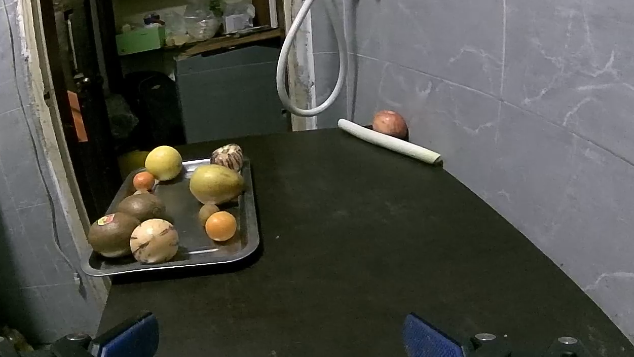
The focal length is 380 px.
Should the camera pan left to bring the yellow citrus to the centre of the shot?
yes
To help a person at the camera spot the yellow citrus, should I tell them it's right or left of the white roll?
left
